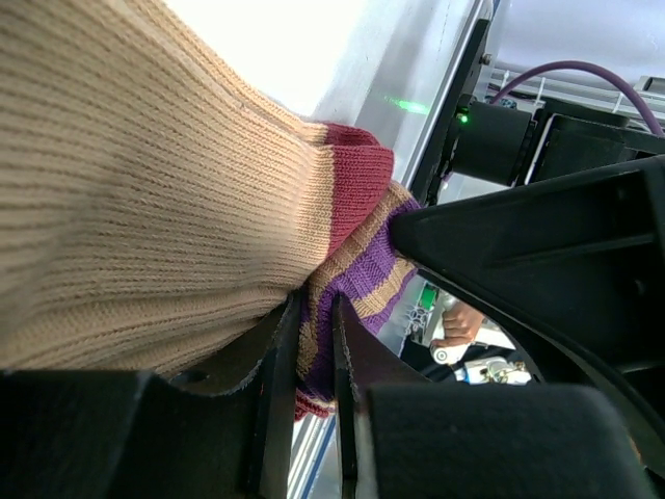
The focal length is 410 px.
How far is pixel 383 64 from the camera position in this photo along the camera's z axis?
17.0 cm

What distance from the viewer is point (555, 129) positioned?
0.30m

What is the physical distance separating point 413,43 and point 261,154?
13.9cm

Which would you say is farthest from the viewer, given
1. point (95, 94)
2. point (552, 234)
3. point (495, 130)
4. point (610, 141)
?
point (495, 130)

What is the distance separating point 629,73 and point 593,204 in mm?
581

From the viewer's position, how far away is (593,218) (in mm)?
132

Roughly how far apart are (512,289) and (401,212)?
0.150 ft

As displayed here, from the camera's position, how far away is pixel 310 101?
123 millimetres

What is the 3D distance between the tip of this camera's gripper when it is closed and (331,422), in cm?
20.6

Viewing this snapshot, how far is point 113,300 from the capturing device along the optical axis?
2.97 inches

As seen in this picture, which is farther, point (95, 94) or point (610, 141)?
point (610, 141)

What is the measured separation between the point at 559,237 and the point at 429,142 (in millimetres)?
206

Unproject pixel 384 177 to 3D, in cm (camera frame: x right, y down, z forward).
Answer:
(1.9, -2.6, 14.4)

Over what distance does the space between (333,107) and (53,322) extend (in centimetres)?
10.6

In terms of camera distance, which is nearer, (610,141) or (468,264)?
(468,264)

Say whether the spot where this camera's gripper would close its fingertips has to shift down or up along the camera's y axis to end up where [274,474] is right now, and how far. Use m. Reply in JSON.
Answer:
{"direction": "down", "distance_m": 0.031}

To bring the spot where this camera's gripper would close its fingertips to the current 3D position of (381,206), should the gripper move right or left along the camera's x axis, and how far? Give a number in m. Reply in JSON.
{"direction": "right", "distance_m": 0.024}

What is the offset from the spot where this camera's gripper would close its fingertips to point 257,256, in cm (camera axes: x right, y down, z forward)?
(-1.4, -1.7, -3.8)

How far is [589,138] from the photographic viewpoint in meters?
0.29

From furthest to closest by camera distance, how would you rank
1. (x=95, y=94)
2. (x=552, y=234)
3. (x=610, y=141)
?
(x=610, y=141) → (x=552, y=234) → (x=95, y=94)

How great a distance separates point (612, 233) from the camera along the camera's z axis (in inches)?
5.15

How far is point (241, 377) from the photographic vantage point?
0.241ft

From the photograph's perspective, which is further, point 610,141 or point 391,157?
point 610,141

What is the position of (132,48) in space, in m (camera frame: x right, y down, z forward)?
(-0.030, -0.030, 0.060)

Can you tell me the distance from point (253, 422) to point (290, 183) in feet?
0.22

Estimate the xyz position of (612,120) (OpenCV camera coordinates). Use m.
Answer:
(0.205, -0.096, 0.293)

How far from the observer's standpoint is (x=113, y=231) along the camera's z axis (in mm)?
70
